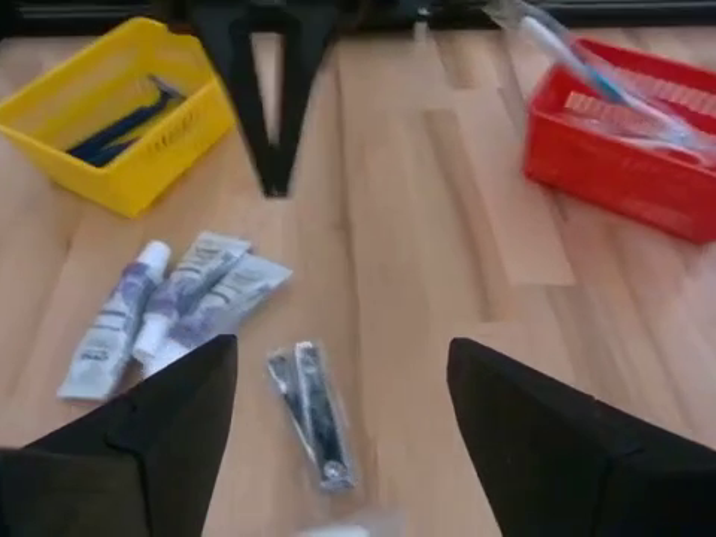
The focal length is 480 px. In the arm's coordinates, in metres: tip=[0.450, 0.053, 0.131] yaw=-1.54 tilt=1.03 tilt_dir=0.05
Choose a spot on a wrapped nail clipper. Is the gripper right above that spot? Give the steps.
Wrapped nail clipper: pixel (313, 410)
Spot straight below the gripper: (338, 504)
Offset right in the picture: about -0.011 m
Offset up in the picture: about 0.041 m
Picture right, in the arm's axes = (cos(yaw), sin(yaw)) = (cos(-1.54), sin(-1.54)) = (0.031, -1.000)
Picture up, in the arm's axes = (-sin(yaw), cos(yaw)) = (1.000, 0.031)
Move = offset right * picture right + offset up * picture up = -0.011 * (0.031, -1.000) + 0.041 * (1.000, 0.031) = (0.041, 0.012) m
Target = tip + move = (0.450, 0.053) + (0.041, 0.012) = (0.491, 0.065) m
Distance to move = sqrt(0.041^2 + 0.012^2) = 0.043 m
Lined up (within 0.02 m)? 0.043 >= 0.02, so no
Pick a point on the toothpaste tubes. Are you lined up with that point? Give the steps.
Toothpaste tubes: pixel (169, 308)
Spot straight below the gripper: (338, 504)
Offset right in the picture: about -0.087 m
Offset up in the picture: about 0.092 m
Picture right, in the arm's axes = (cos(yaw), sin(yaw)) = (cos(-1.54), sin(-1.54)) = (0.031, -1.000)
Picture up, in the arm's axes = (-sin(yaw), cos(yaw)) = (1.000, 0.031)
Move = offset right * picture right + offset up * picture up = -0.087 * (0.031, -1.000) + 0.092 * (1.000, 0.031) = (0.089, 0.090) m
Target = tip + move = (0.450, 0.053) + (0.089, 0.090) = (0.539, 0.143) m
Distance to move = sqrt(0.089^2 + 0.090^2) = 0.127 m
Lined up (within 0.02 m)? 0.127 >= 0.02, so no
